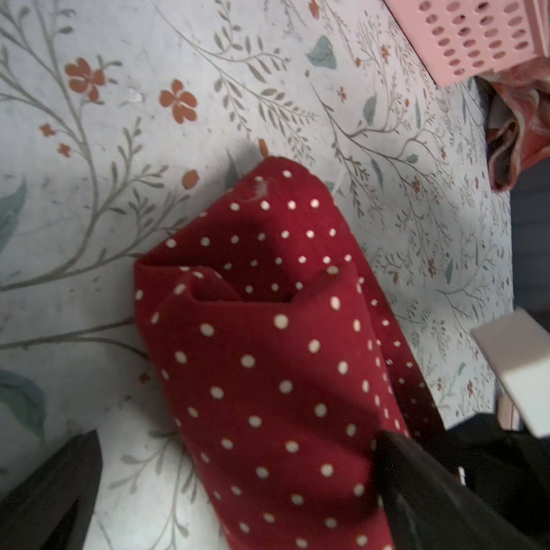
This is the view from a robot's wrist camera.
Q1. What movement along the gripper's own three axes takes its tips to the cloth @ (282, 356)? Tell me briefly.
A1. 1.3 cm to the right, 3.3 cm up and 0.2 cm forward to reach the cloth @ (282, 356).

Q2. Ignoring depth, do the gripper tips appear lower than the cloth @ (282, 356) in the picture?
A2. Yes.

